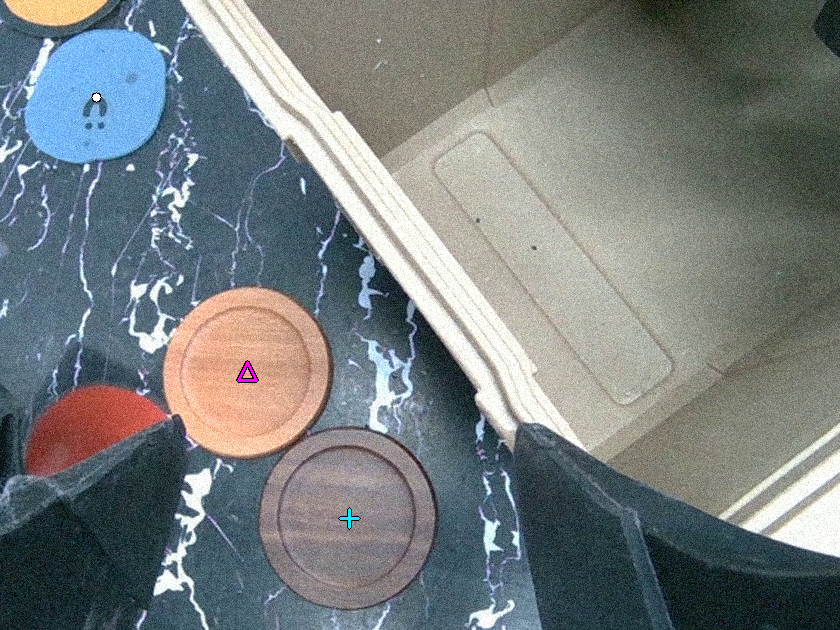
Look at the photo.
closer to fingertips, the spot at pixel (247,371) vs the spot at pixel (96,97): the spot at pixel (247,371)
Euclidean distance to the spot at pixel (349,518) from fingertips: 18.1 cm
